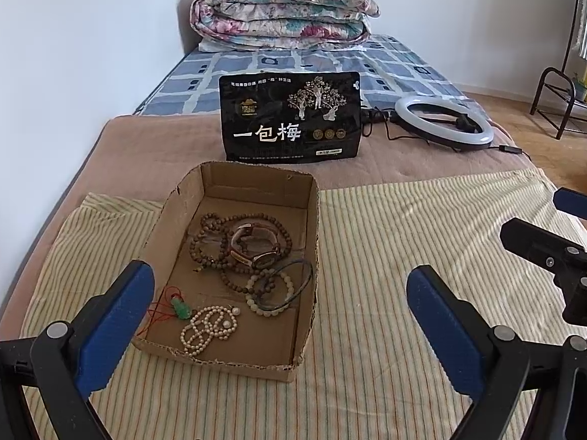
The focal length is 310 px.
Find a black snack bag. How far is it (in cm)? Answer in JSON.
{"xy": [277, 117], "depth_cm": 50.9}
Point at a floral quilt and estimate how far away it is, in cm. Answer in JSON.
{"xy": [305, 10], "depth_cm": 108.5}
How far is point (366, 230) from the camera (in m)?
0.410
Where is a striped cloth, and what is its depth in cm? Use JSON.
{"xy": [370, 409], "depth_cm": 22.5}
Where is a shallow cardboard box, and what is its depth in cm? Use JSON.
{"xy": [266, 347], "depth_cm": 27.9}
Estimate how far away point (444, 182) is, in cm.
48.8
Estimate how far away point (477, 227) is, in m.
0.400
